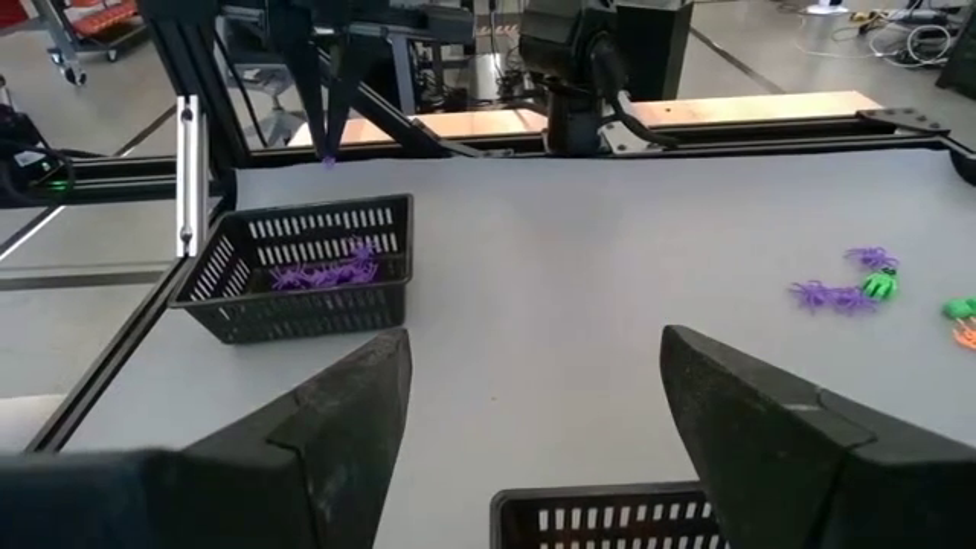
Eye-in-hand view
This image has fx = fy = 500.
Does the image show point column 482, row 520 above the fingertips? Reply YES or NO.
NO

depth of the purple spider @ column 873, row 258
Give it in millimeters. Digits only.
382

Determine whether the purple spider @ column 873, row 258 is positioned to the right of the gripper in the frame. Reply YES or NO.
YES

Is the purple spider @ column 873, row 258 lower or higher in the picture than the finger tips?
higher

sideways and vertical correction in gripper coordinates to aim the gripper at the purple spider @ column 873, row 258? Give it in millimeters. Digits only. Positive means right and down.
[287, 70]

